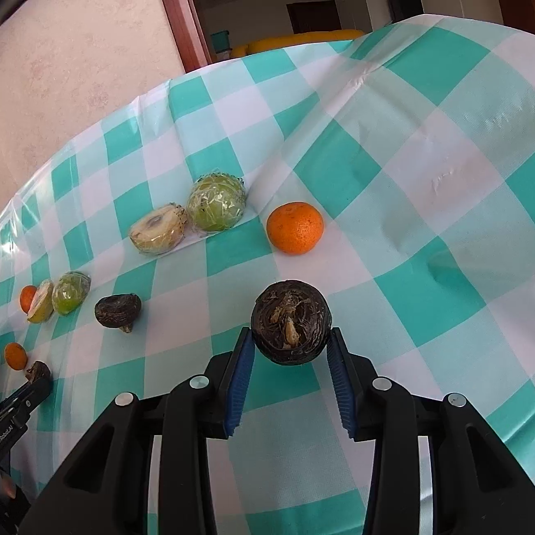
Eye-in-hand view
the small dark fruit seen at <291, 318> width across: 3.7 centimeters
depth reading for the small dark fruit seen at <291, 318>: 10.8 centimeters
